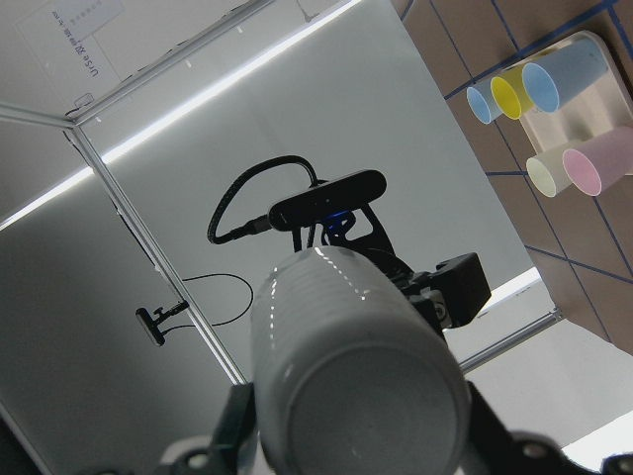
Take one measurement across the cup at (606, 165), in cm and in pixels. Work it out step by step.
Actual size ≈ 6.8 cm
Edge pixels: (593, 137), (614, 182)
Apparent size = √((614 - 593)² + (182 - 137)²) = 50 px
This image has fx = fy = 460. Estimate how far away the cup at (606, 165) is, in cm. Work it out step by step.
Distance = focal length × actual size / apparent size = 460 × 6.8 / 50 = 62.6 cm
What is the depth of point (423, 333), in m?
0.127
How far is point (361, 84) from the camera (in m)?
2.467
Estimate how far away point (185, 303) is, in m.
1.345
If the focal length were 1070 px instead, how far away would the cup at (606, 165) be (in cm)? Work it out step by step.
Distance = focal length × actual size / apparent size = 1070 × 6.8 / 50 = 145.5 cm
